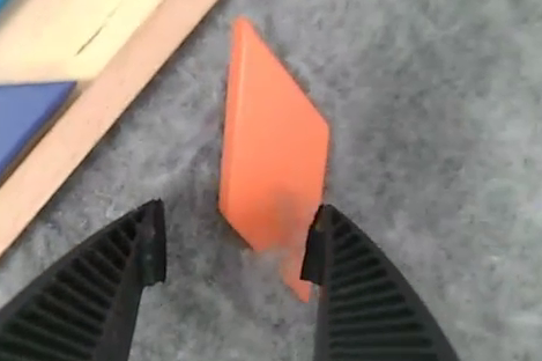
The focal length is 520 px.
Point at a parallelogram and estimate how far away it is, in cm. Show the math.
Position in the image: (273, 138)
Edges: (221, 155), (327, 164)
Apparent size = √((327 - 221)² + (164 - 155)²) = 106 px
Real size ≈ 2.9 cm
Distance from the camera = focal length × real size / apparent size = 520 × 2.9 / 106 = 14.2 cm
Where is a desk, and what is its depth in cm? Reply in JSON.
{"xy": [452, 32], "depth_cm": 14.7}
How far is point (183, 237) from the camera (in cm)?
13.7
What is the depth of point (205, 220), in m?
0.14
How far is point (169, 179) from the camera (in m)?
0.14
